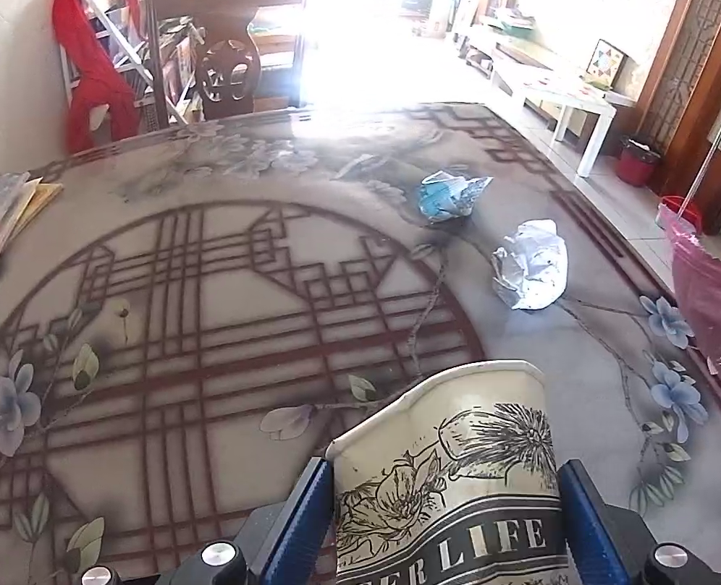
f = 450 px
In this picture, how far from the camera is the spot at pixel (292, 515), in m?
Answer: 0.086 m
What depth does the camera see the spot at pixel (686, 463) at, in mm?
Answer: 238 mm
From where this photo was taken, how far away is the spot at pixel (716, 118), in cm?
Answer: 169.1 cm
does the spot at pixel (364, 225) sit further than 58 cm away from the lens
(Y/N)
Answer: N
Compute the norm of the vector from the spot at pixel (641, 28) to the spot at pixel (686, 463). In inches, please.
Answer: 118.0 in
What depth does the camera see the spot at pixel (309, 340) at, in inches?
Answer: 12.4 in
